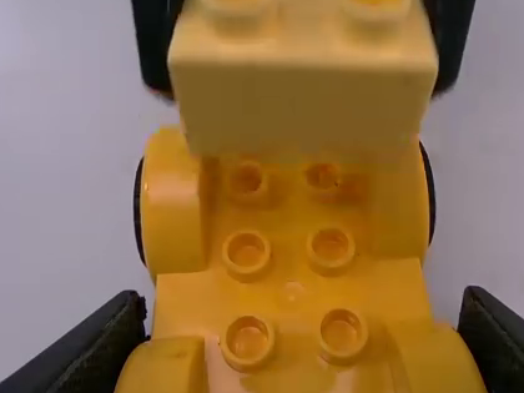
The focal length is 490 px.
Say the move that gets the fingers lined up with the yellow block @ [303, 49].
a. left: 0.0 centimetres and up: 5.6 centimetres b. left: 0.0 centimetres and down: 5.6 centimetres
a
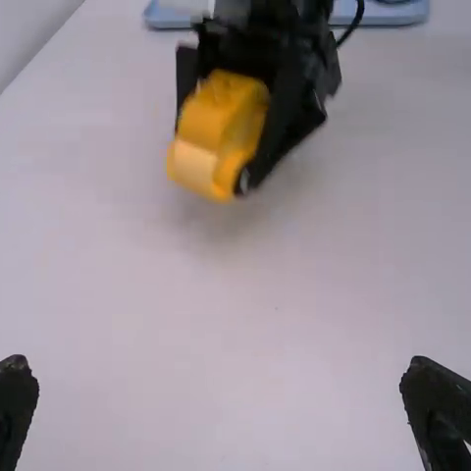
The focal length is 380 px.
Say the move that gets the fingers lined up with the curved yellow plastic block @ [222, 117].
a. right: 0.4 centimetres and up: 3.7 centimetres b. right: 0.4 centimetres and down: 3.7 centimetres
a
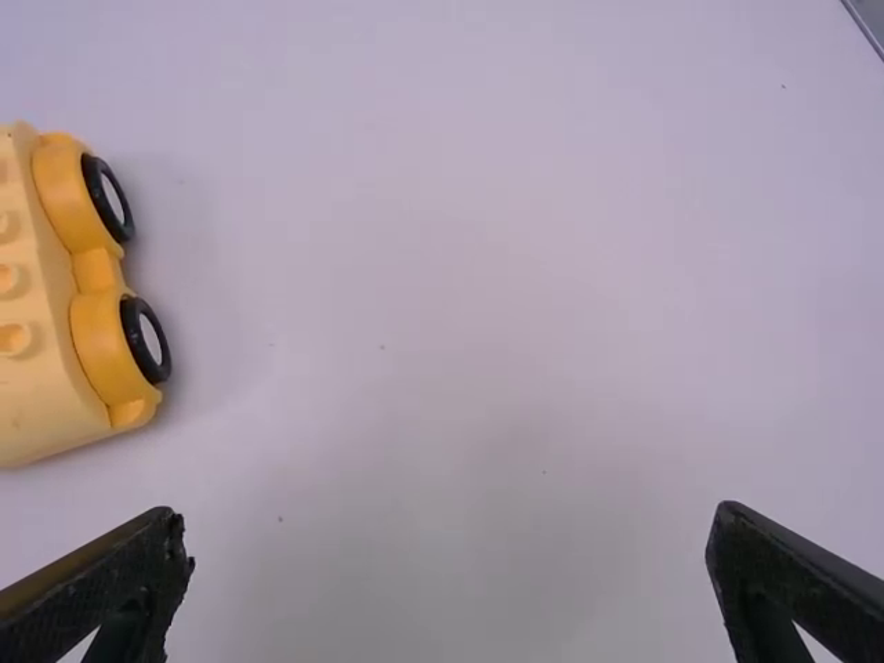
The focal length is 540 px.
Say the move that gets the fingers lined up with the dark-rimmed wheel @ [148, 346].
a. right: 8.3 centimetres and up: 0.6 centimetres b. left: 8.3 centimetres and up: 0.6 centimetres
b
